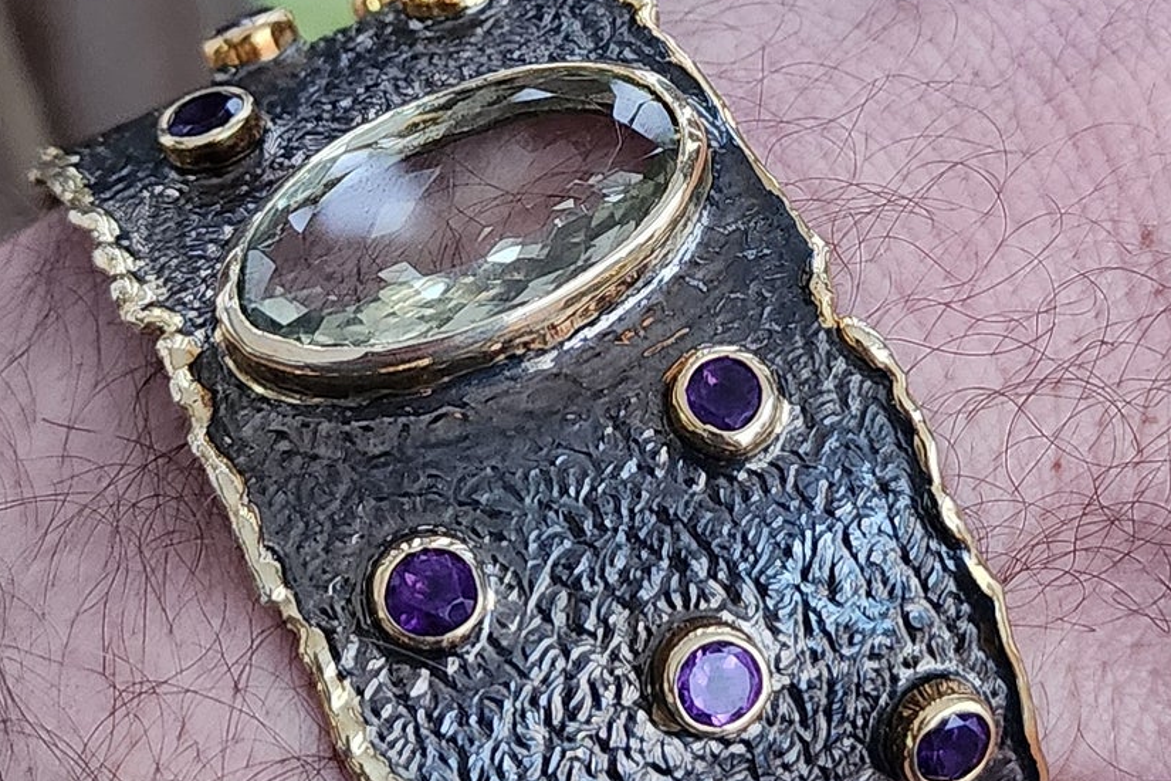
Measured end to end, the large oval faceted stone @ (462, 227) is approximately 3 cm.
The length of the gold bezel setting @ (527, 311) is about 3 cm.
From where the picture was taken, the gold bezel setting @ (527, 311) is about 17 cm away.
